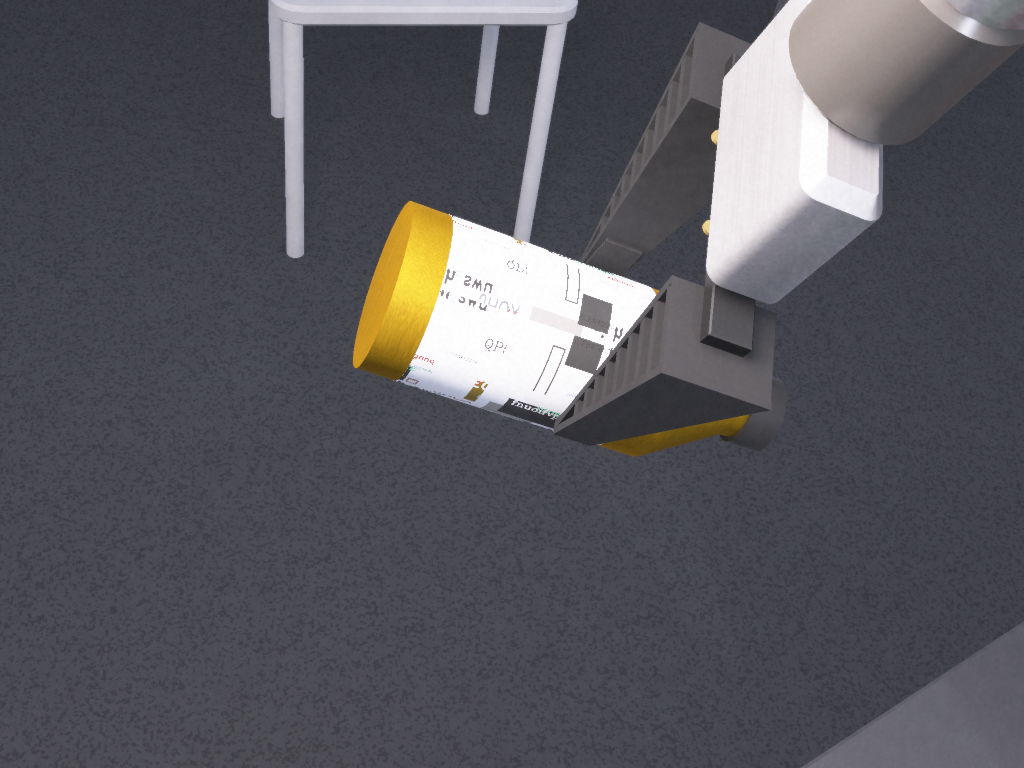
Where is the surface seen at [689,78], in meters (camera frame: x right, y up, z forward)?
(0.058, 0.100, 0.402)

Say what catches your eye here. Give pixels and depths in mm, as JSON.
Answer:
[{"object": "bottle", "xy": [510, 327], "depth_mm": 425}]

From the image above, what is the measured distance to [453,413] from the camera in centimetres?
182.2

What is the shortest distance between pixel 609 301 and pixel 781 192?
13.3 centimetres

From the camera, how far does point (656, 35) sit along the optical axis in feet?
8.53

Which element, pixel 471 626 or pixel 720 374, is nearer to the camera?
pixel 720 374

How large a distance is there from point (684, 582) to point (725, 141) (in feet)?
4.47

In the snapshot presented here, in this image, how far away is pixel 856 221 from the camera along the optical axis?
1.014 ft

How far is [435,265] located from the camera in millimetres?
419

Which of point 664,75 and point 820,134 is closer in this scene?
point 820,134

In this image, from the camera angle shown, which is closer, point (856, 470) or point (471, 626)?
point (471, 626)

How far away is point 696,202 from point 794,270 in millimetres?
104

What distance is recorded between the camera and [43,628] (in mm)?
1508

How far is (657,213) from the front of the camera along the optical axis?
438 mm

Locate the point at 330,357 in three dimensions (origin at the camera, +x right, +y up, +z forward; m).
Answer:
(-0.276, 0.040, 1.868)

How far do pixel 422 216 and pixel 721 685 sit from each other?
126.0 cm

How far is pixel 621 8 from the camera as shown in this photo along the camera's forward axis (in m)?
2.66

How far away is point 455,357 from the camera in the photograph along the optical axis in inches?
16.76
